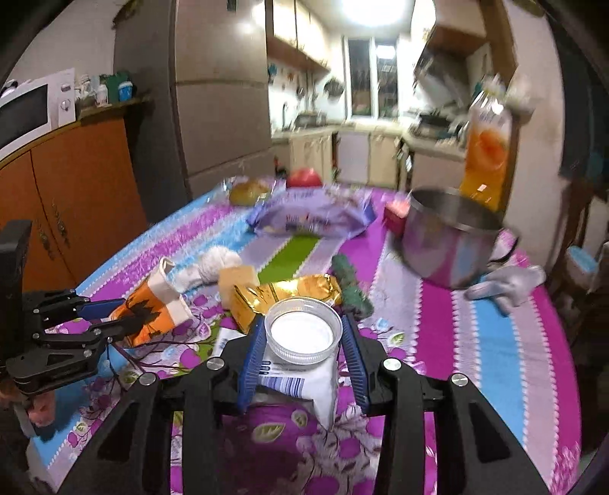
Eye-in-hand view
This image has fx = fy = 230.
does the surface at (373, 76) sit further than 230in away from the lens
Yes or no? no
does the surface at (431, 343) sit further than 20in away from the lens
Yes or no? no
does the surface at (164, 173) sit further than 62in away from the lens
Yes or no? no
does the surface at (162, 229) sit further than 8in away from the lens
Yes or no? yes
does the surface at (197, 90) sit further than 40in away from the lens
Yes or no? no
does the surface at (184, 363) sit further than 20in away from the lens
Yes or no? no
